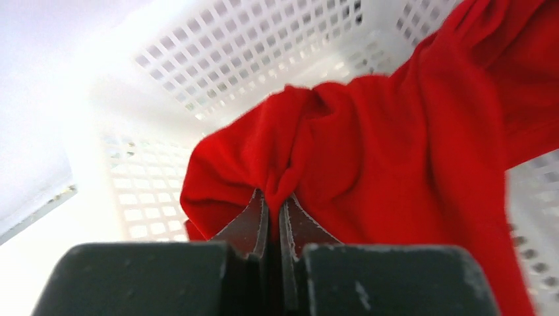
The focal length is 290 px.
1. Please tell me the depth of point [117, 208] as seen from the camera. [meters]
Roughly 0.157 meters.
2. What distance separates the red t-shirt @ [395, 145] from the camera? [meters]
It's about 0.150 meters away.
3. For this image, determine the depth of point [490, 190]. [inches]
Estimated at 5.3 inches.
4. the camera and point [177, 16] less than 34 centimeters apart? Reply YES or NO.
YES
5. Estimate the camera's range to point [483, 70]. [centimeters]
I'd estimate 14.9 centimeters.
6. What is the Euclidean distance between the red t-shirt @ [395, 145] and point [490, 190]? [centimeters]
Around 4.8 centimeters, point to point.
